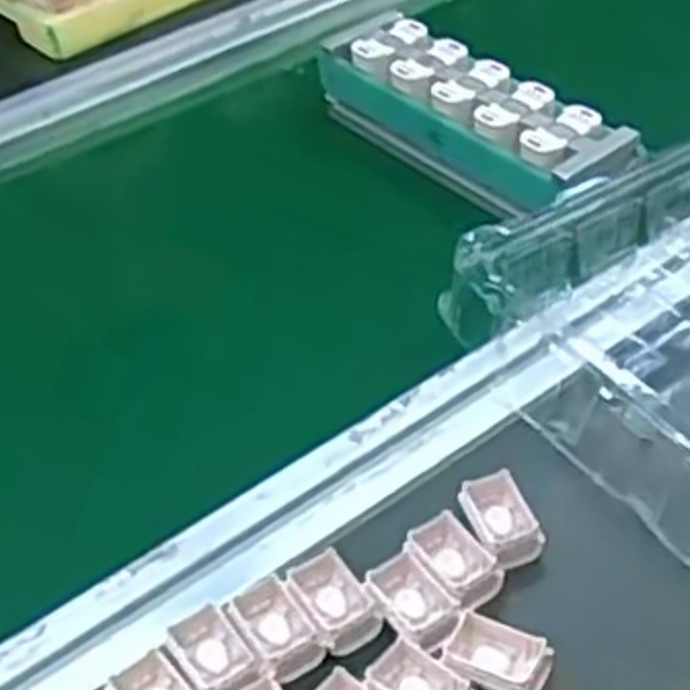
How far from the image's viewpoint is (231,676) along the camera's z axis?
405 millimetres

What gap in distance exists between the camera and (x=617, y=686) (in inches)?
15.68

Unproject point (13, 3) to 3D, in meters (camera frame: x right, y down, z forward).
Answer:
(-0.194, -0.203, 0.764)

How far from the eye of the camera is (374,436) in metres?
0.484

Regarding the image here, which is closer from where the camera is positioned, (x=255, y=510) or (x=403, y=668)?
(x=403, y=668)

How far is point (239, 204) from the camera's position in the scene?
0.749 m

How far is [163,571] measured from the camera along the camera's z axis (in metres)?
0.450

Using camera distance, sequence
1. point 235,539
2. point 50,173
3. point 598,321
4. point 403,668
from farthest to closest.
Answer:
point 50,173
point 598,321
point 235,539
point 403,668

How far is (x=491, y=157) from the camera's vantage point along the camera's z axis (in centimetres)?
59.1

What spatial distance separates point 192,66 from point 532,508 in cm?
41.1

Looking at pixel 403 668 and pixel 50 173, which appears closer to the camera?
pixel 403 668

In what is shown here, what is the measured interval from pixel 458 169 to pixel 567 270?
110 millimetres

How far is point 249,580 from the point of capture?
0.442 metres

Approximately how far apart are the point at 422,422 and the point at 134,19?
397 mm

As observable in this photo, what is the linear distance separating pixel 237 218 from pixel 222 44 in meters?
0.108

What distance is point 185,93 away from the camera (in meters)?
0.732

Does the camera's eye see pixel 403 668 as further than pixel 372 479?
No

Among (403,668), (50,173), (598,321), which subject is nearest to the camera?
(403,668)

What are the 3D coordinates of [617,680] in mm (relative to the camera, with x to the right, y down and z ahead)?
(95, 118, 399)

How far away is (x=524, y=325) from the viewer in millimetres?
512

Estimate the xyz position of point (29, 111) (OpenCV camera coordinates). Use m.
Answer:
(-0.171, -0.128, 0.703)

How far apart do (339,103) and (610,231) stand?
0.676 feet

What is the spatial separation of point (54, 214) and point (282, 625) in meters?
0.369
